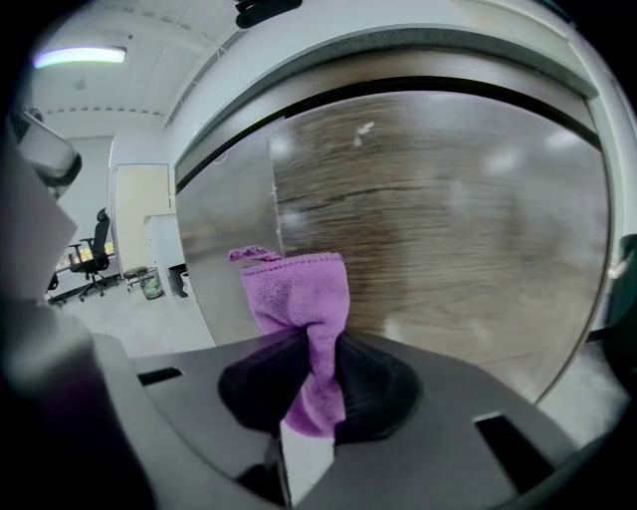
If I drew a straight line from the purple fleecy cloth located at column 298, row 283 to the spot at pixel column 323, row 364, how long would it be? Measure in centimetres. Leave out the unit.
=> 6.1
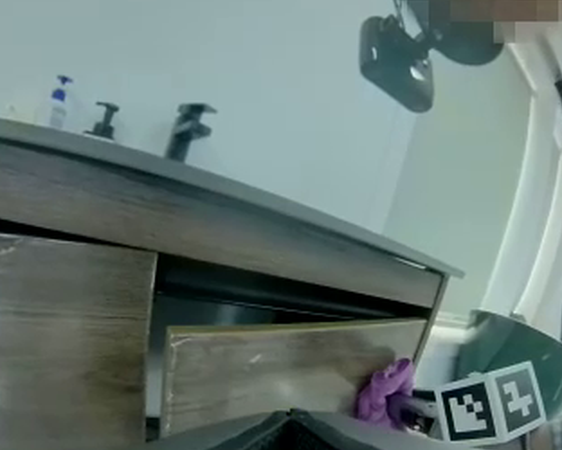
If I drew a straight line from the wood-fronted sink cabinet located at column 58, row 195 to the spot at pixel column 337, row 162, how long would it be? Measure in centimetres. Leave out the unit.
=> 75.5
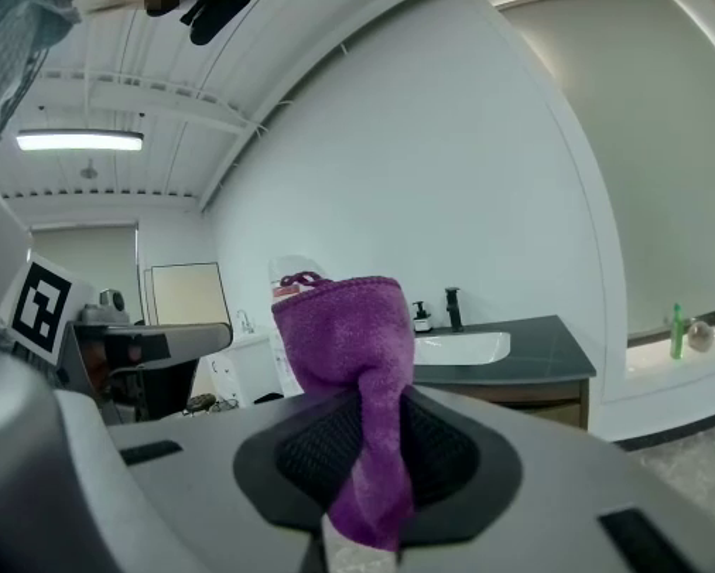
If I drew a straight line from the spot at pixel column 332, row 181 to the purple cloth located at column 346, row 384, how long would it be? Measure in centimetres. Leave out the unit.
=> 135.6
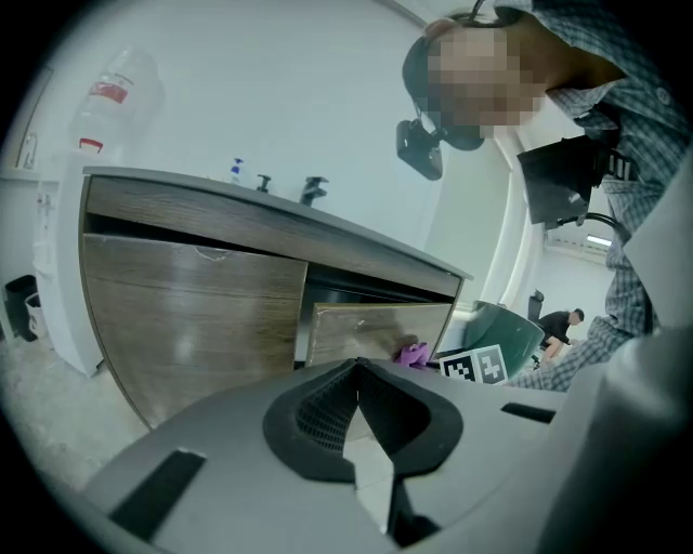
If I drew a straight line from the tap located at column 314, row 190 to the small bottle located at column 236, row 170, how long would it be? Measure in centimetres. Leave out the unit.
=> 31.5
